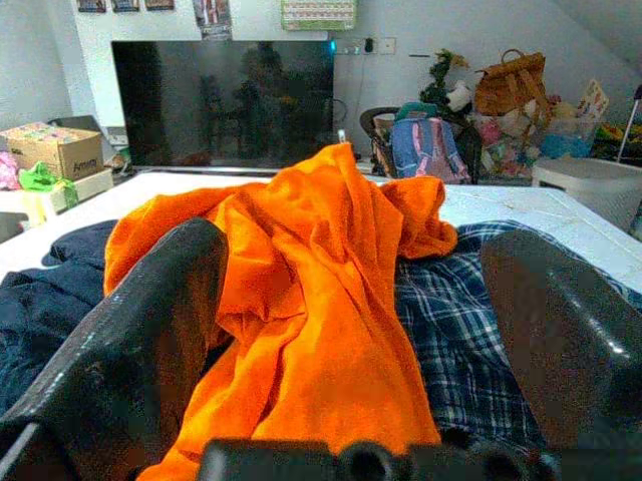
Q: what depth is the point at (320, 156) at
A: The distance between the lens and the point at (320, 156) is 263 millimeters.
Q: camera to the point at (244, 254) distance pls
A: The point at (244, 254) appears at a camera distance of 196 millimeters.
Q: quick check: the point at (145, 347) or the point at (45, 338) closer to cam?
A: Looking at the point at (145, 347) and the point at (45, 338), what sits nearer the lens is the point at (145, 347).
